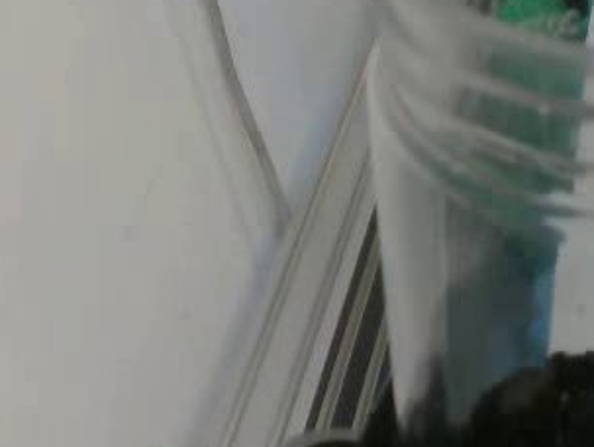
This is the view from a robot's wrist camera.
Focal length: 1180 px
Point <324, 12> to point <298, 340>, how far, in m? About 0.316 m apart.
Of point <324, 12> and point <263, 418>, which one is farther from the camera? Point <324, 12> is deeper.
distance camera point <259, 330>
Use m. It's about 0.654 m away.
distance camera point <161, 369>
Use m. Somewhere near 0.642 m.
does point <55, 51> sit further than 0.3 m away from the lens yes
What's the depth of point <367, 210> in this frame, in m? About 0.694 m from the camera.
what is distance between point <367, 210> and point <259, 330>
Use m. The distance is about 0.099 m.
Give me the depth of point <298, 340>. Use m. About 0.630 m from the camera.
